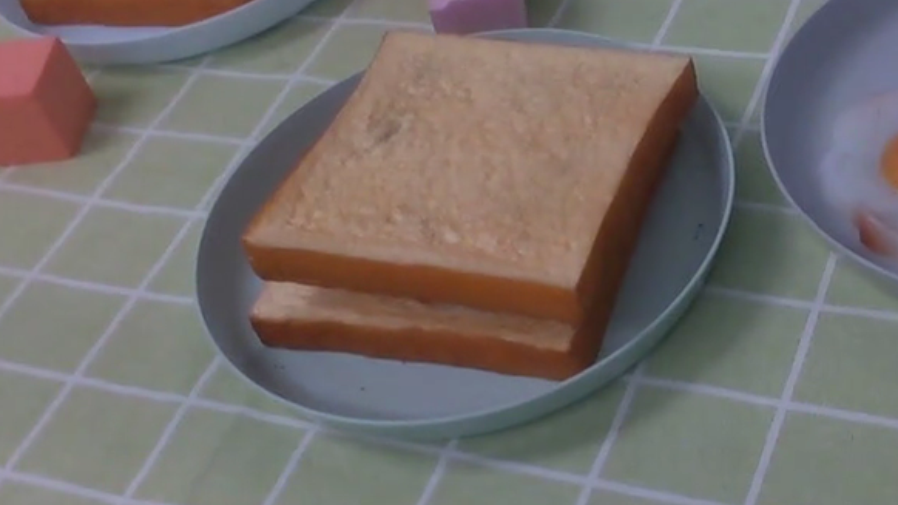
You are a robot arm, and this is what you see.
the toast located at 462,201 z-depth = 43.6 cm
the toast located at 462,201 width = 11.5 cm
